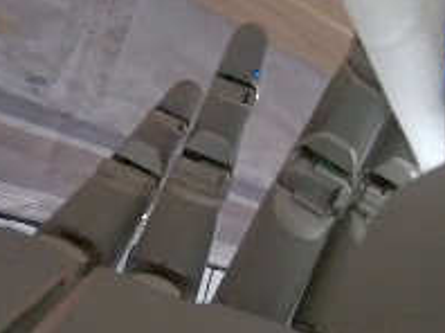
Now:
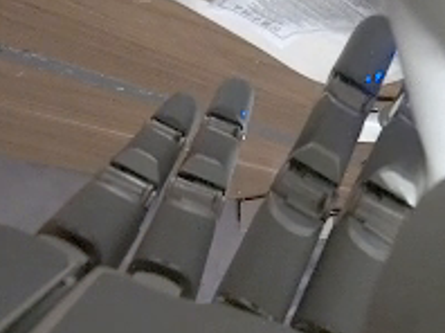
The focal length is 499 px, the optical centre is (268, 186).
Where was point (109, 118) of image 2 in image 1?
[334, 8]
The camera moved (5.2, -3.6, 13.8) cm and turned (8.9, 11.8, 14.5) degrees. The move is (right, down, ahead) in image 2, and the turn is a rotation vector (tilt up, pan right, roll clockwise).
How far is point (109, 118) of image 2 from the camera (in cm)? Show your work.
Match in image 1: (334, 8)
Lens distortion: small, but non-square pixels can throw off triangulation
Estimated depth ≈ 39.6 cm
